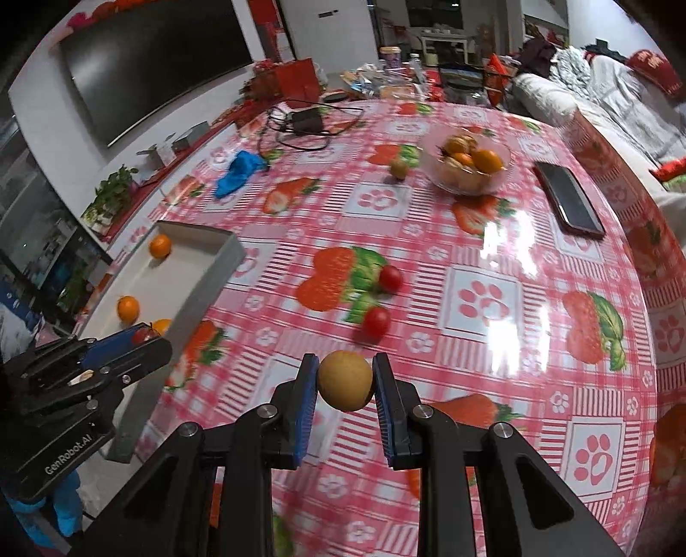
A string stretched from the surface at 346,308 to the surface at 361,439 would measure 0.108 meters.
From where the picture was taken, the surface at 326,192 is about 0.325 meters away.
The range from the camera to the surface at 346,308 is 0.223 meters.
